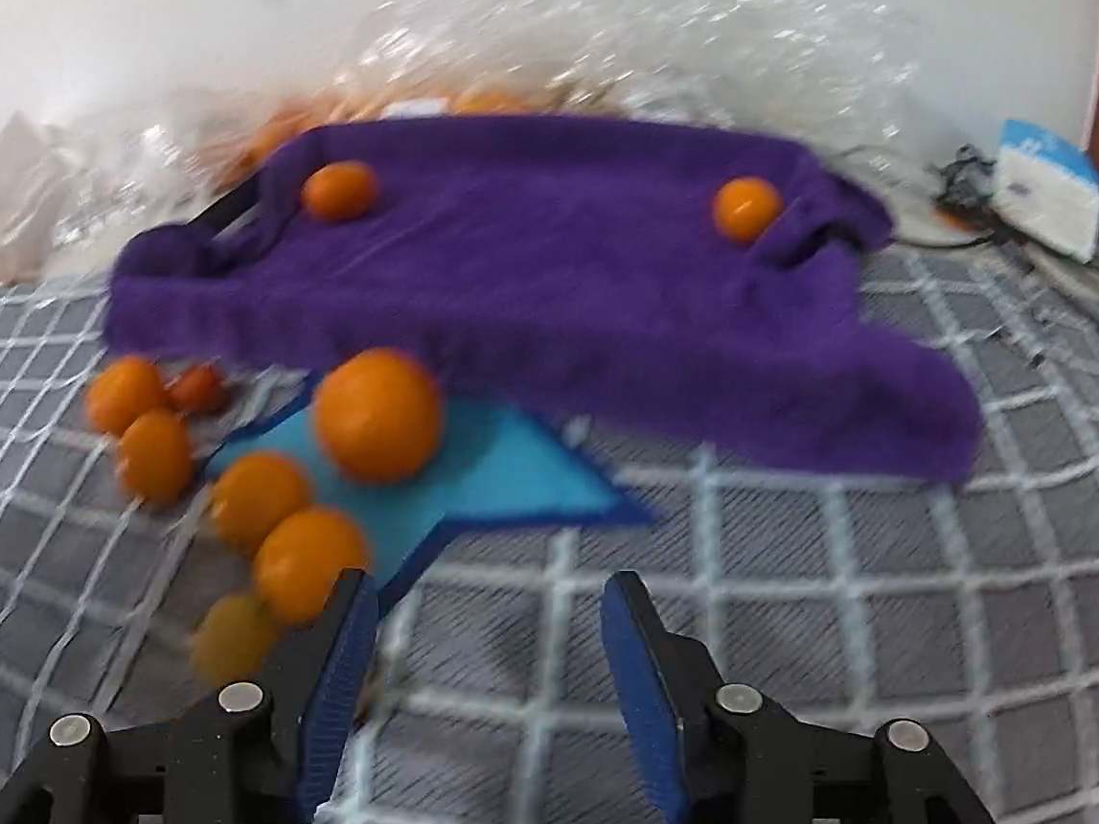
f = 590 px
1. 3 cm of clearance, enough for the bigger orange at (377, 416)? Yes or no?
no
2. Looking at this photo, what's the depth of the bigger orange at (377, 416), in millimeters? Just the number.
174
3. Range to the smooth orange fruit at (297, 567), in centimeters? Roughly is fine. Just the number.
15
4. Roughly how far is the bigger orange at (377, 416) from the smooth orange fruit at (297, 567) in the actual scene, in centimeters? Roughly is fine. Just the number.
5
